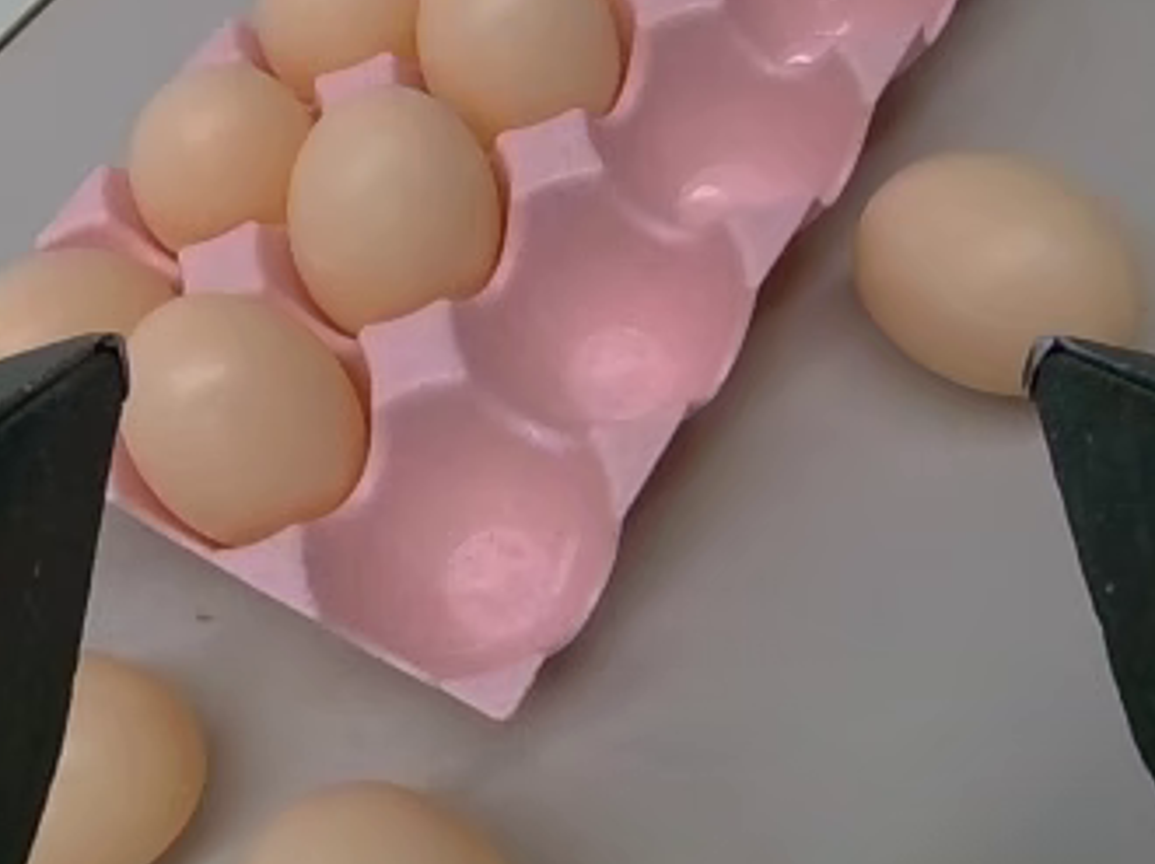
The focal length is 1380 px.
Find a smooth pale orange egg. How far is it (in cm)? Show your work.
Location: (243, 421)
Edges: (182, 300), (293, 522)
Apparent span = sqrt((293 - 182)^2 + (522 - 300)^2) = 248 px
True span: about 4.1 cm
Depth = focal length * true span / apparent span = 1380 * 4.1 / 248 = 22.8 cm
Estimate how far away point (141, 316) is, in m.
0.25
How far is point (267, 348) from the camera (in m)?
0.23
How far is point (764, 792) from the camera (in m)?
0.20
